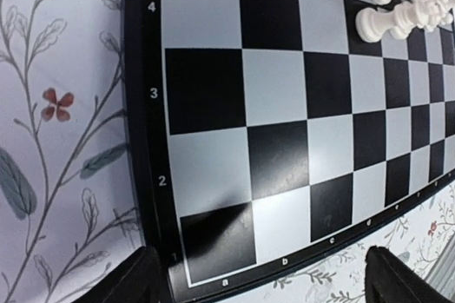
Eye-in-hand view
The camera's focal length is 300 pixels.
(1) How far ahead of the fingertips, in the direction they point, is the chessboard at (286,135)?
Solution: About 0.053 m.
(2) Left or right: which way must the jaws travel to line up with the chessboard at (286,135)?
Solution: My answer: right.
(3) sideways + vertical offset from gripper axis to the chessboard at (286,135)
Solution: You'd move 0.010 m to the right and 0.022 m up.
